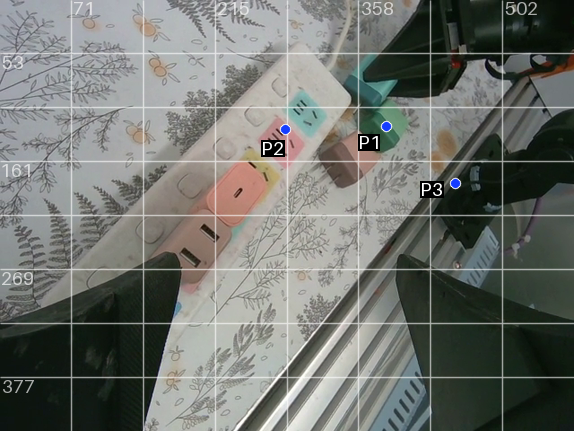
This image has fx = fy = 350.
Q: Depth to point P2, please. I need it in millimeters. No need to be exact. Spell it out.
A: Three hundred millimetres
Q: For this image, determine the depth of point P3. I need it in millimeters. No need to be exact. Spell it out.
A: Four hundred fifty-four millimetres
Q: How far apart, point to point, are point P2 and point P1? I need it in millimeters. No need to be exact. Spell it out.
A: One hundred thirty-two millimetres
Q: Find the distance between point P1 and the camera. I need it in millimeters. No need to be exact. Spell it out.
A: Three hundred seventy-three millimetres
